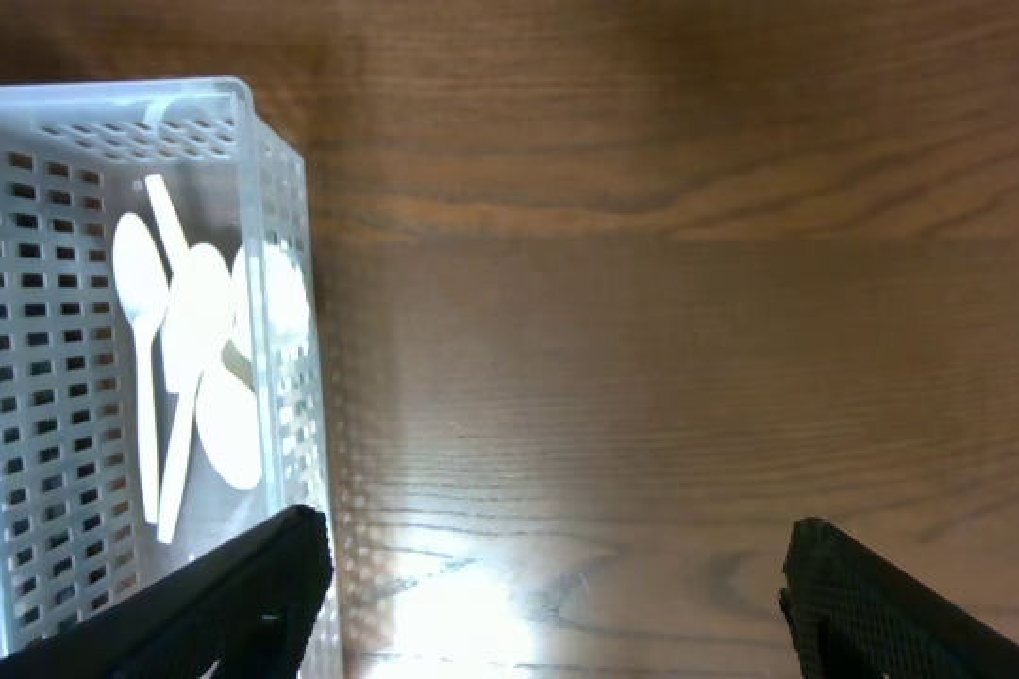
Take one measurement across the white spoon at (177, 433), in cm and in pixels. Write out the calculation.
Actual size ≈ 16.4 cm
Endpoints: (157, 537), (213, 246)
Size in the image = √((213 - 157)² + (537 - 246)²) = 296 px
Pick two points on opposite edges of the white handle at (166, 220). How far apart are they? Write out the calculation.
Actual size ≈ 5.0 cm
Endpoints: (151, 174), (182, 267)
Size in the image = √((182 - 151)² + (267 - 174)²) = 98 px
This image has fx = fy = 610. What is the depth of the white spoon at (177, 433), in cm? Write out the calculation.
Depth = focal length · actual size / size in the image = 610 · 16.4 / 296 = 33.8 cm
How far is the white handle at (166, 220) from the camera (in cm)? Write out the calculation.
Depth = focal length · actual size / size in the image = 610 · 5.0 / 98 = 31.1 cm
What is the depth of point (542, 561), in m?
0.352
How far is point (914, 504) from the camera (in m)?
0.357
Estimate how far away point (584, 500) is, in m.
0.351
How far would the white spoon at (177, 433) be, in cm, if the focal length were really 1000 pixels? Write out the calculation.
Depth = focal length · actual size / size in the image = 1000 · 16.4 / 296 = 55.4 cm
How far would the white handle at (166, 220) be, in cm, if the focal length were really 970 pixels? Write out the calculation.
Depth = focal length · actual size / size in the image = 970 · 5.0 / 98 = 49.5 cm
